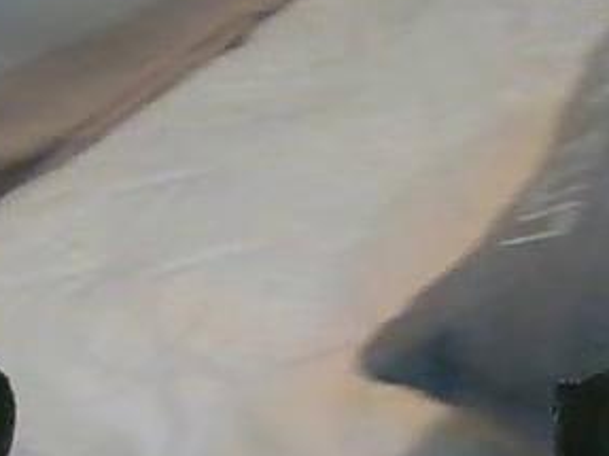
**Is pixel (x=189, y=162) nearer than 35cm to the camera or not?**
no

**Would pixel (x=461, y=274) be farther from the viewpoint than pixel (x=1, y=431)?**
yes

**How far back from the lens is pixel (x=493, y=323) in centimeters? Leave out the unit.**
29.4

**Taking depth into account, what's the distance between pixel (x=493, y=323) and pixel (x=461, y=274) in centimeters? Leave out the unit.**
2.4

